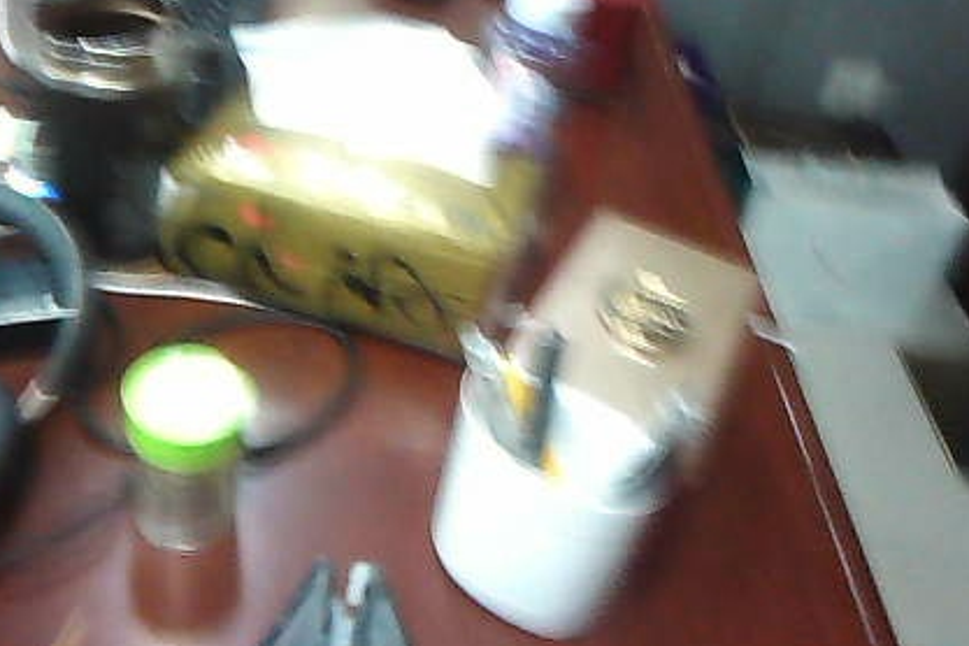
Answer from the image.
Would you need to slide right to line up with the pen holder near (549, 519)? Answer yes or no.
Yes.

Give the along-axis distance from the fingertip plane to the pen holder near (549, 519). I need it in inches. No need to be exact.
10in.

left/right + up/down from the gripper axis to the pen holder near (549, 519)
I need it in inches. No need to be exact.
Right 2in, then down 10in.

